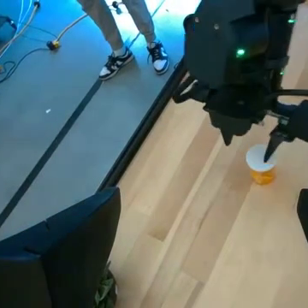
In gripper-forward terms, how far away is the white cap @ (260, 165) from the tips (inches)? ~11.4 inches
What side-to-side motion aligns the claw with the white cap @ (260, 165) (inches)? Right: 4.1 inches
